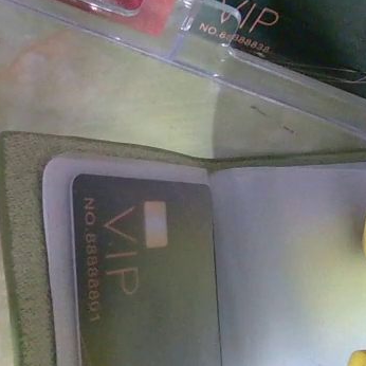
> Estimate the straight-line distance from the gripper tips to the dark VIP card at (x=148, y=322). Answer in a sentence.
The Euclidean distance from the gripper fingertips to the dark VIP card at (x=148, y=322) is 0.006m.
